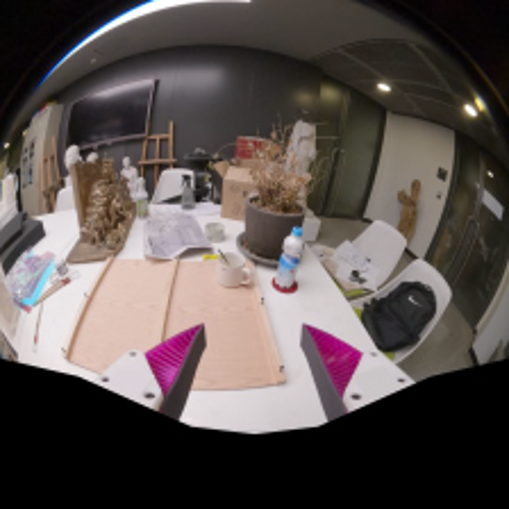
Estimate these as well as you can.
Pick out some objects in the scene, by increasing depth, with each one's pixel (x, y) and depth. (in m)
1. beige wooden drawing board: [135, 305]; 0.480 m
2. plastic water bottle: [294, 246]; 0.561 m
3. white mug: [232, 273]; 0.583 m
4. bronze sculpture: [105, 210]; 0.654 m
5. black backpack: [396, 321]; 0.760 m
6. newspaper: [167, 232]; 0.838 m
7. cardboard box: [237, 182]; 0.955 m
8. plastic water bottle: [187, 196]; 1.071 m
9. white chair: [380, 242]; 1.268 m
10. white chair: [169, 185]; 1.775 m
11. wooden easel: [171, 160]; 2.146 m

